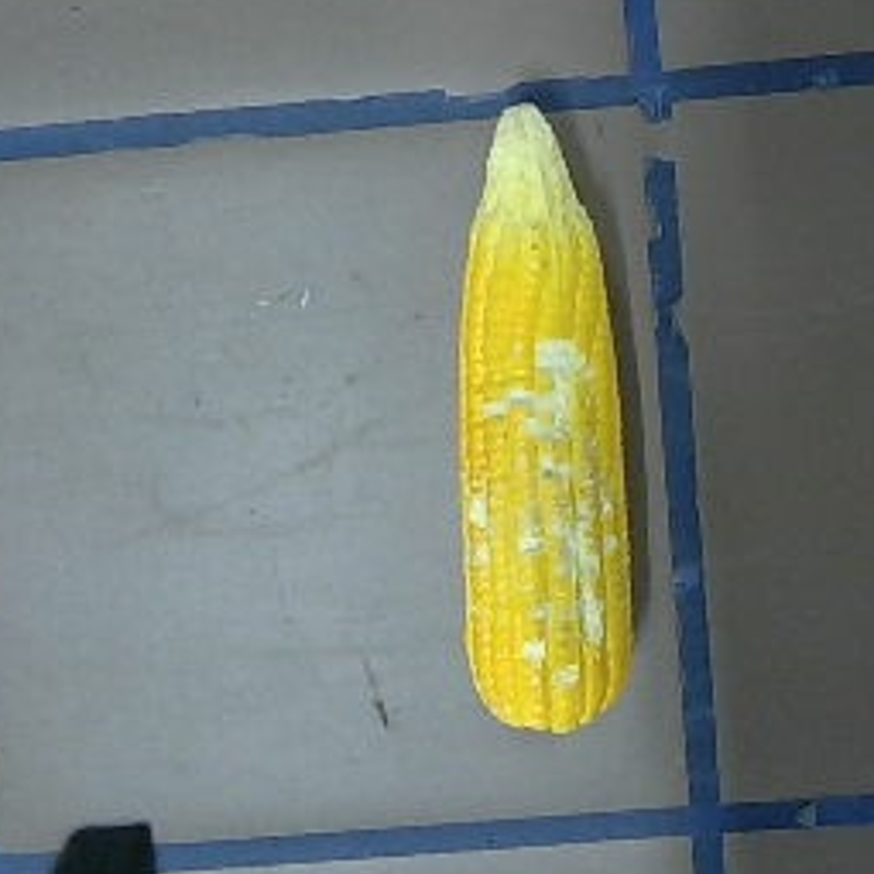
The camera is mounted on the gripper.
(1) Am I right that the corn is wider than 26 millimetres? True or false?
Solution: true
